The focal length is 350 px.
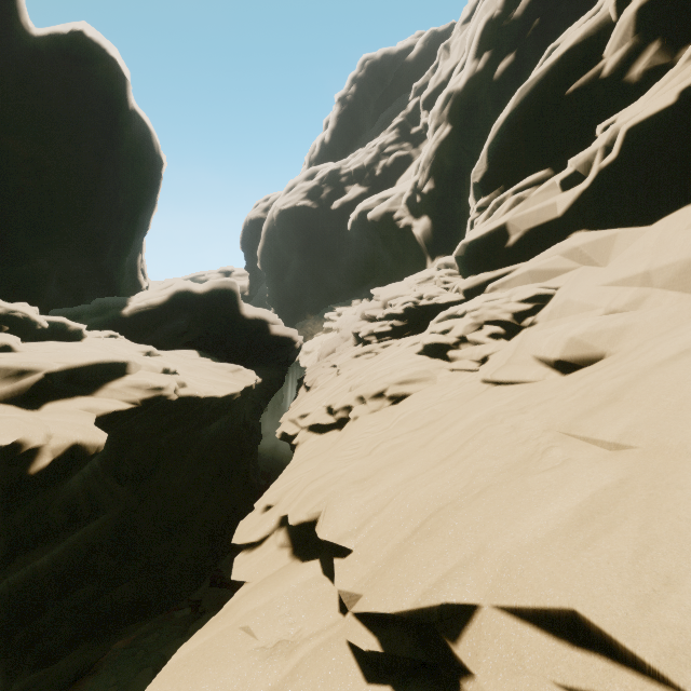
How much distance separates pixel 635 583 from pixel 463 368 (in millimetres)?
9003

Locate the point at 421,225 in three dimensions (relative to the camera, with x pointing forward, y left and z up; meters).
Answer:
(35.81, -7.89, 12.48)

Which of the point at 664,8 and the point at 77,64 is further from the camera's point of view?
the point at 77,64

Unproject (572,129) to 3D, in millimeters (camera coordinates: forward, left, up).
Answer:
(13352, -8783, 8366)

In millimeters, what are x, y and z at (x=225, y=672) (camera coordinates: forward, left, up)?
(3576, 1246, -3381)

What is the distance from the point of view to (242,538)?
708 centimetres

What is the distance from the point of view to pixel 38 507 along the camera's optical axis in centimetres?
647

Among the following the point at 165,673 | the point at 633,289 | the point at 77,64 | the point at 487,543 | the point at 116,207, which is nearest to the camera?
the point at 487,543

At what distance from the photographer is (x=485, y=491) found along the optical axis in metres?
4.01

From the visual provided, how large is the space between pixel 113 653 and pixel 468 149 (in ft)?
140

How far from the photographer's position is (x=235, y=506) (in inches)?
670

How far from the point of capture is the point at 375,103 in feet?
247

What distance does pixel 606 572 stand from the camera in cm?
221

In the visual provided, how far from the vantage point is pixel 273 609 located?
4.25m

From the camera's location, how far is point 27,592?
26.2ft

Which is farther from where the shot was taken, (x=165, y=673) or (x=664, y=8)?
(x=664, y=8)

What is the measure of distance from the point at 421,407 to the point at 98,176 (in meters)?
33.2

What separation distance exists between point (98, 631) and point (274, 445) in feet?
80.0

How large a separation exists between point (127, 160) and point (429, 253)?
2831 cm

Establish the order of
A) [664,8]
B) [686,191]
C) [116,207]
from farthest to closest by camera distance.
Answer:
[116,207]
[664,8]
[686,191]

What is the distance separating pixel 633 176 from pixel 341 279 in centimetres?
4448

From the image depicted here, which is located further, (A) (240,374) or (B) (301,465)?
(A) (240,374)

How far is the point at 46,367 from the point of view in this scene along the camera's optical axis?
7812 millimetres
